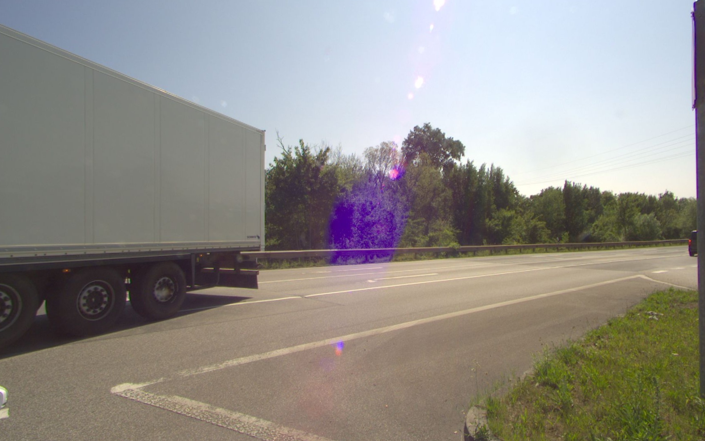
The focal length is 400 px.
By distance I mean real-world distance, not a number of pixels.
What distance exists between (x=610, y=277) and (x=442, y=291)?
7.61 m

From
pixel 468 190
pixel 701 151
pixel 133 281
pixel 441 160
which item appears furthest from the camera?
pixel 441 160

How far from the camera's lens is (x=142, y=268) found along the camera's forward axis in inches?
296

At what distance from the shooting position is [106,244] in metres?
6.34

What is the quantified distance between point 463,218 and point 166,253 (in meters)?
46.5

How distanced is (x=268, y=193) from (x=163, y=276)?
3.52m

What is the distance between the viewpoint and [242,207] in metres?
9.41

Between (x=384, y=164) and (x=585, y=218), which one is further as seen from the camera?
(x=585, y=218)

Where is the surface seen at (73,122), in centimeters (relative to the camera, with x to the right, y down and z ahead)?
(-402, -136, 598)

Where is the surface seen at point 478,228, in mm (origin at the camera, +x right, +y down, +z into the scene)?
(15719, 963, 49452)

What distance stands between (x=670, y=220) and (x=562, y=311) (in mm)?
90755

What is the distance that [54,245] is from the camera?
5.65 m

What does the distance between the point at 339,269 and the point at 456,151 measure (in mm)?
61054

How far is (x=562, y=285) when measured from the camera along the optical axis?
1217 centimetres

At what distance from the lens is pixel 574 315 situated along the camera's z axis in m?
7.51

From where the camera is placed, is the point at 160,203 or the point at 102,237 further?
the point at 160,203

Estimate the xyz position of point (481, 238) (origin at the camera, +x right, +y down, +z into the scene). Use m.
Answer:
(15.67, 2.02, 48.17)

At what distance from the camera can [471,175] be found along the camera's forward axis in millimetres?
52061

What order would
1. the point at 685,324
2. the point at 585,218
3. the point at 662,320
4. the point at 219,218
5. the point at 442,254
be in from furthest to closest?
the point at 585,218, the point at 442,254, the point at 219,218, the point at 662,320, the point at 685,324

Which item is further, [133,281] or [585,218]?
[585,218]

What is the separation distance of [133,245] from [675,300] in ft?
34.8

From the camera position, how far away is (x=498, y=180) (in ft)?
195

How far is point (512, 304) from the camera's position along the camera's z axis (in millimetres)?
8770
